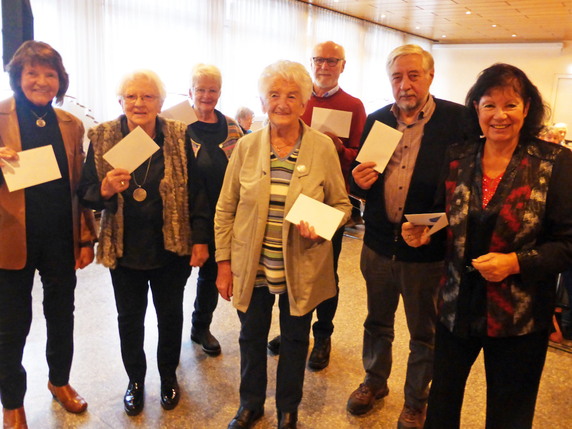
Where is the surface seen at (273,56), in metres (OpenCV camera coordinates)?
(-0.22, -2.77, 7.80)

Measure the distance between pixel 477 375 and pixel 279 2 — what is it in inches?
278

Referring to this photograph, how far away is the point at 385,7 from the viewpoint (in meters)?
8.33

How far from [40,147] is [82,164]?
0.70ft

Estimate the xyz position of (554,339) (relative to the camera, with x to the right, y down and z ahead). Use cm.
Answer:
(182, 85, 303)

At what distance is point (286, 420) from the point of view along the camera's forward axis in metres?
1.97

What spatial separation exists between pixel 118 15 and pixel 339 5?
4.51 m

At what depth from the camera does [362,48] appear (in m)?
10.2

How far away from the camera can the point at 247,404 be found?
6.49 ft

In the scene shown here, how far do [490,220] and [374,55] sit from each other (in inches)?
400

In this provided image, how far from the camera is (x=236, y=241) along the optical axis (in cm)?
182

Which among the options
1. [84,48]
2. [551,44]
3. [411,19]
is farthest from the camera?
[551,44]

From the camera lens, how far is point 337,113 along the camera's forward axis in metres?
2.34

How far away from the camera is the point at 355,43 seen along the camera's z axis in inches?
392

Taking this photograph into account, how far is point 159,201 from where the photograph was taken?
1910mm

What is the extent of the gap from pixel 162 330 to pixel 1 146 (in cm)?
105

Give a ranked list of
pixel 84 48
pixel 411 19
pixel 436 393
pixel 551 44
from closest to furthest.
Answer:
pixel 436 393 → pixel 84 48 → pixel 411 19 → pixel 551 44

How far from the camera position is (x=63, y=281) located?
1.96 metres

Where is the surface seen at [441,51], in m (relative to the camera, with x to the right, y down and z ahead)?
(4.74, -4.98, 13.62)

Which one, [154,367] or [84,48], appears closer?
[154,367]

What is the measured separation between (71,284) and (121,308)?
0.25m

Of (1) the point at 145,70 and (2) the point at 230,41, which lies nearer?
(1) the point at 145,70
